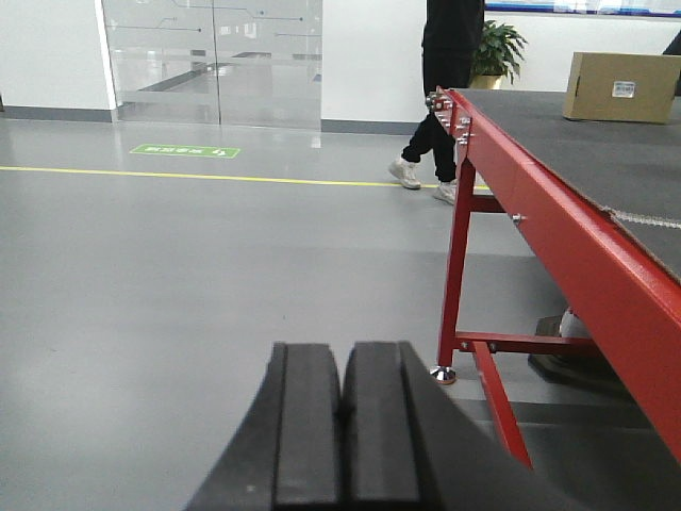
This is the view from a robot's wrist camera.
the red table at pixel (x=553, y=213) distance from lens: 0.73 metres.
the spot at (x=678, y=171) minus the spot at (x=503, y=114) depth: -0.50 metres.
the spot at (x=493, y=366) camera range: 1.38 metres.
